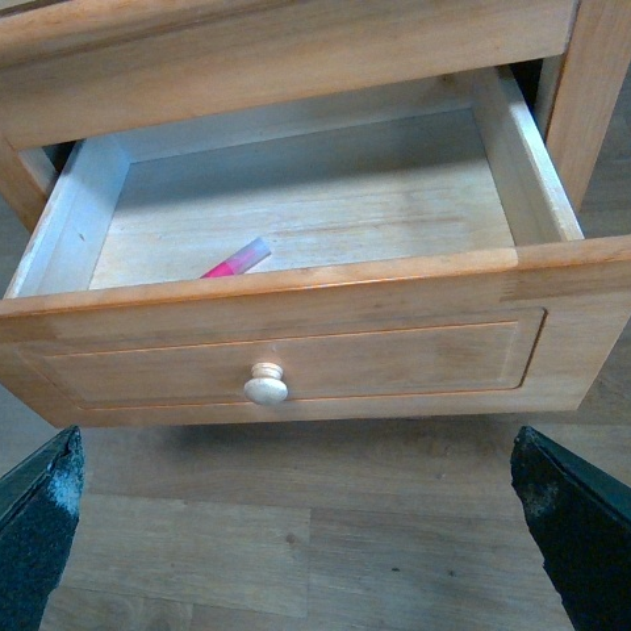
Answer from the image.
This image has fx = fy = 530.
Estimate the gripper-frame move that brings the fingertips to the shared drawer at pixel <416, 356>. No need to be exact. Go 8 centimeters to the right, 9 centimeters down and 16 centimeters forward.
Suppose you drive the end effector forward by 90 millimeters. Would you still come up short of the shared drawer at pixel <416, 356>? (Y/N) Y
